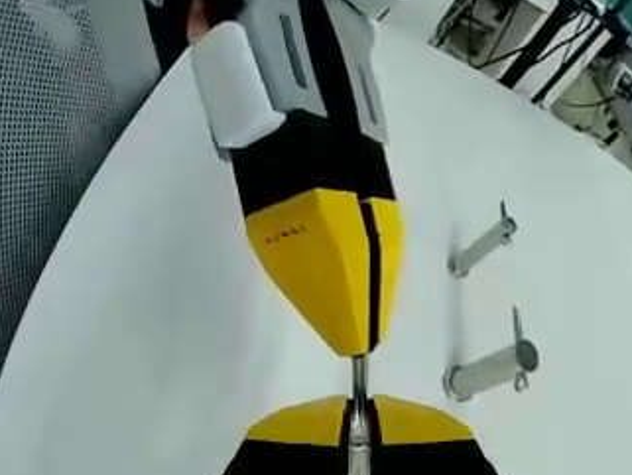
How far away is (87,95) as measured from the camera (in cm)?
24.0

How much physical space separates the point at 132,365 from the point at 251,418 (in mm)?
66

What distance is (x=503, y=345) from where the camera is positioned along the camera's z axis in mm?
281

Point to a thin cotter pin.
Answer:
(355, 391)

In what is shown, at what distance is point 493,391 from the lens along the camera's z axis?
0.257m

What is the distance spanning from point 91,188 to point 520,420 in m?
0.327

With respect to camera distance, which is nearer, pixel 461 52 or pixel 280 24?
pixel 280 24

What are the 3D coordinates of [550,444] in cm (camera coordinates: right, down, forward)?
(17.1, 15.8, 24.7)

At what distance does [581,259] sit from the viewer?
375mm

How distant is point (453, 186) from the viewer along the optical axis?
35.3 cm

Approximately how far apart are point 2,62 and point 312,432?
234mm

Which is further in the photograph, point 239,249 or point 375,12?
point 239,249

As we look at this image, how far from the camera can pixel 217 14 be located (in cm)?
10.6

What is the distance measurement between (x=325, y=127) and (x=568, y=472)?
310mm

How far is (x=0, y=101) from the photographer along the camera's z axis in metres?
0.173

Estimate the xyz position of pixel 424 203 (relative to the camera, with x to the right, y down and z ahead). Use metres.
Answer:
(0.087, -0.027, 0.327)

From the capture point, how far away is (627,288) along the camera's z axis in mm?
386

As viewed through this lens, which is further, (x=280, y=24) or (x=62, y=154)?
(x=62, y=154)
